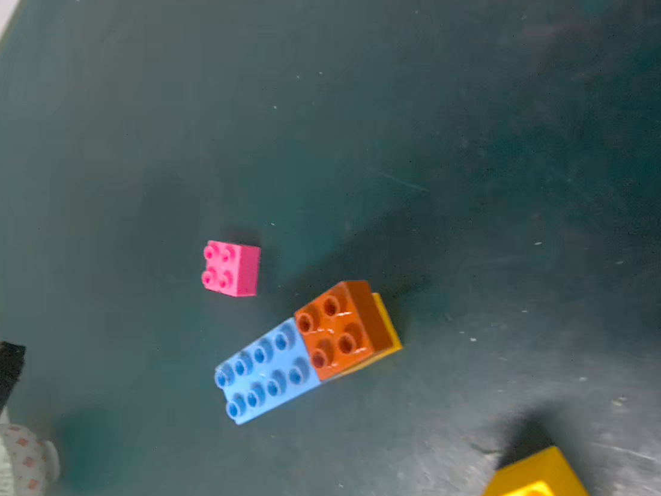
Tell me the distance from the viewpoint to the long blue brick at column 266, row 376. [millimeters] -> Roughly 201 mm
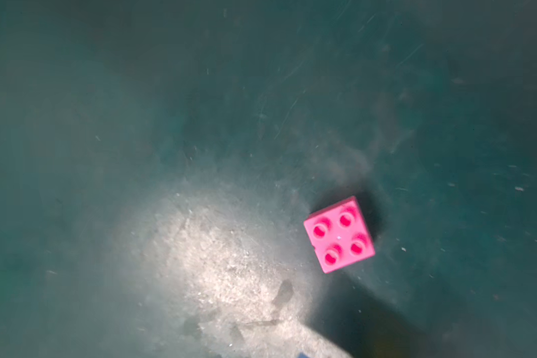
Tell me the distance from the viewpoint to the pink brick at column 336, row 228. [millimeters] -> Roughly 197 mm
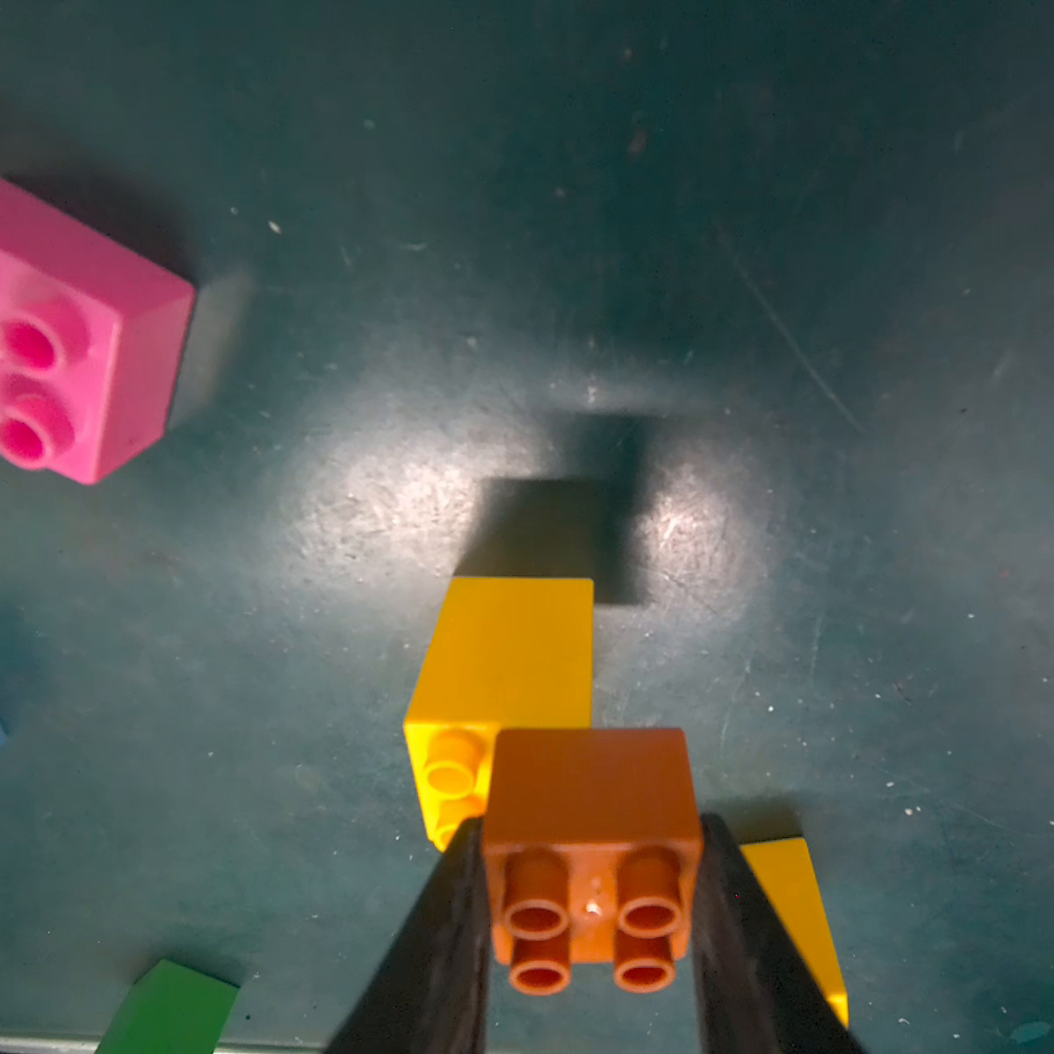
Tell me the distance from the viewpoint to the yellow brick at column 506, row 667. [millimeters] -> Roughly 110 mm
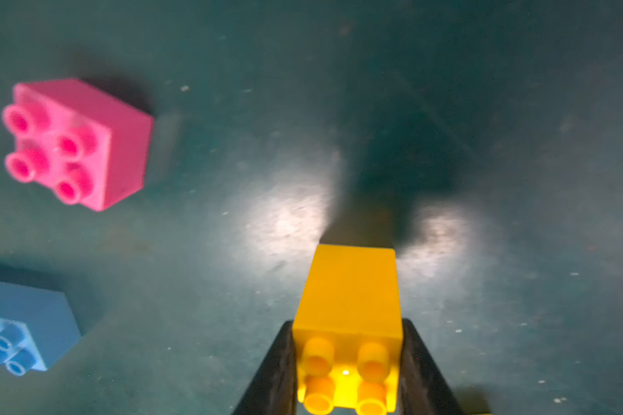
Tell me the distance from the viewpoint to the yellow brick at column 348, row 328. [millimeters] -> Roughly 80 mm
